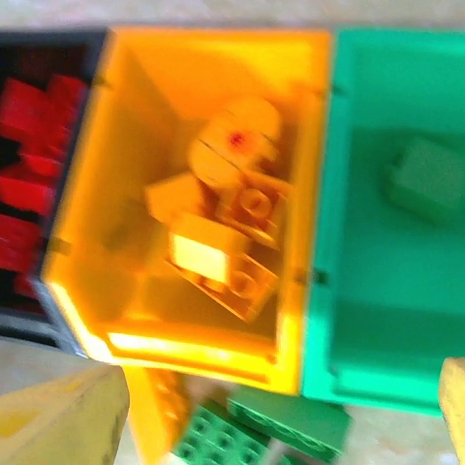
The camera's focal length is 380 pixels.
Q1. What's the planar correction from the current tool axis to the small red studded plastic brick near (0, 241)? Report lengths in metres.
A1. 0.172 metres to the left and 0.029 metres down

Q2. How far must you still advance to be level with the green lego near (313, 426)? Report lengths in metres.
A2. About 0.065 metres

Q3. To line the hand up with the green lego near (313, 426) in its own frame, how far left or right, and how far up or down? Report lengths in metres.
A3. 0.018 metres to the right and 0.100 metres down

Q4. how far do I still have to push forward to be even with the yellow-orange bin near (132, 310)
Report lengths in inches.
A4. About 4.9 inches

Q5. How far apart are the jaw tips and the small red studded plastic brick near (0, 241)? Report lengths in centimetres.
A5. About 22.2 centimetres

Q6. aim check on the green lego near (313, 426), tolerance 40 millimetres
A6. No

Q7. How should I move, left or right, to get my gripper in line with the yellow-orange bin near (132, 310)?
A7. Left

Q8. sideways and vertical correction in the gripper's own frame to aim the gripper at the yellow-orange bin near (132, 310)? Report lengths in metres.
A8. 0.092 metres to the left and 0.071 metres down

